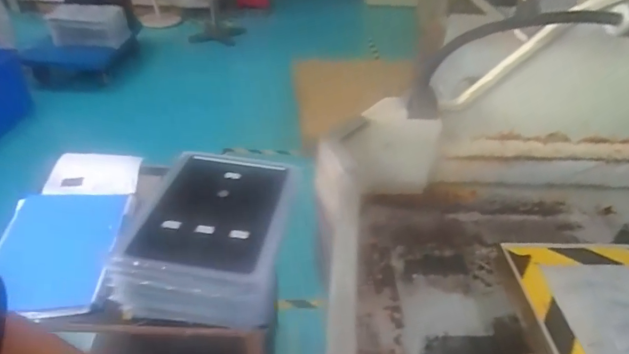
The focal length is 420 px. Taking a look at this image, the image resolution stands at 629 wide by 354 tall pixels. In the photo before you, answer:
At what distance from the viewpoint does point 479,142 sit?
0.918 meters

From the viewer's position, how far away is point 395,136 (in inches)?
32.53

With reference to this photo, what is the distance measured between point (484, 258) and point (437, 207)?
0.532ft

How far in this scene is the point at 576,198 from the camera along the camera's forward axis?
3.418 ft

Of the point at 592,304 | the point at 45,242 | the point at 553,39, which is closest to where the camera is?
the point at 592,304

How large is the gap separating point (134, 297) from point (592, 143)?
0.995 m

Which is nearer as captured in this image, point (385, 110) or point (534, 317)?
point (534, 317)

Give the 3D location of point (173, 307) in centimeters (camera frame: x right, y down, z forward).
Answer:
(-24.0, 22.2, 71.1)

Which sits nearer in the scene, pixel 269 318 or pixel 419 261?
pixel 269 318

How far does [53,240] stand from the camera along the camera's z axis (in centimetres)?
93.9

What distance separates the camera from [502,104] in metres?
0.858

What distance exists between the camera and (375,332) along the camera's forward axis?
814 mm

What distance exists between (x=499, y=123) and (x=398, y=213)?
31.4 cm

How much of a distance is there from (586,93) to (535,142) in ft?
0.454

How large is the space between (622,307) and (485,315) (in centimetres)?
27.6

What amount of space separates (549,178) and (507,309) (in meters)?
0.319

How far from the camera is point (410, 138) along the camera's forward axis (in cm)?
82.7

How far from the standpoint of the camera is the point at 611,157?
3.029 feet

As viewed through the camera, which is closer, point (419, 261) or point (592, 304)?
point (592, 304)

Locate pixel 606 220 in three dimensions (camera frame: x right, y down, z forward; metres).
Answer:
(0.775, 0.115, 1.103)

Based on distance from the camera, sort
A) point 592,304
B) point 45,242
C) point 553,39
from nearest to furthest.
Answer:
1. point 592,304
2. point 553,39
3. point 45,242

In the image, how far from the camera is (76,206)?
0.960m

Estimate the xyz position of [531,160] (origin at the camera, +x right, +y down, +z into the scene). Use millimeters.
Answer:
(488, -36, 937)
